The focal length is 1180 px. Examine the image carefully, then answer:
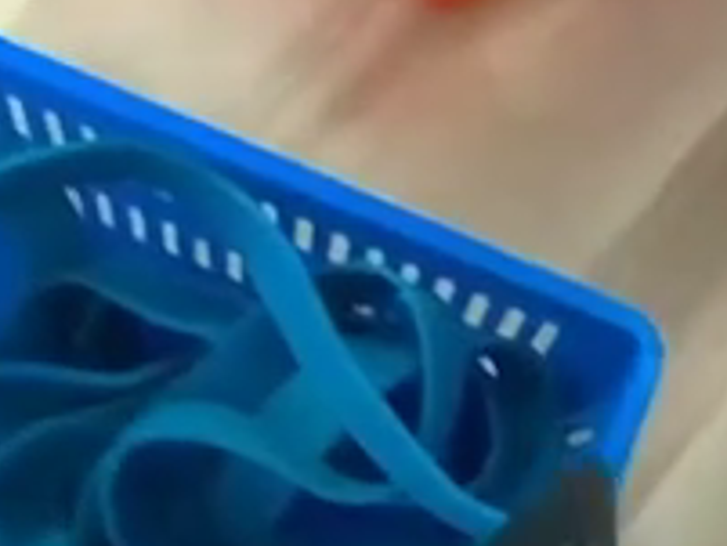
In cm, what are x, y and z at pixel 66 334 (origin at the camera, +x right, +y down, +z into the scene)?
(-5.4, 1.2, 23.7)

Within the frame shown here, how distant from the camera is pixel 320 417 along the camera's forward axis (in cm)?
20.7

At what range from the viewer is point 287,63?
0.280 meters

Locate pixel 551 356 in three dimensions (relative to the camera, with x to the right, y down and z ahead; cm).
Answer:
(3.6, 1.6, 21.7)

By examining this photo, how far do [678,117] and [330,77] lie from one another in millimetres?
83

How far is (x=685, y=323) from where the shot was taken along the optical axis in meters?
0.263

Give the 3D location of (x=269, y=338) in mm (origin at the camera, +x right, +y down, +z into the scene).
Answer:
(-15, 12, 214)

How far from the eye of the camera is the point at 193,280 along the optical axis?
23.7cm

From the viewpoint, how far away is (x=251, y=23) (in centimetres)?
28.2

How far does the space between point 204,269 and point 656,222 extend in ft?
0.341

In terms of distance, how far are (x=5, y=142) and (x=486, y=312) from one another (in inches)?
3.72

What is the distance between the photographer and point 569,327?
209 millimetres

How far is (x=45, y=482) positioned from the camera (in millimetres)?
223

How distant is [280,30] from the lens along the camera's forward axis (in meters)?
0.282

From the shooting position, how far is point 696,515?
0.250 m

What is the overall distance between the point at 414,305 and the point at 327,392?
0.068 feet
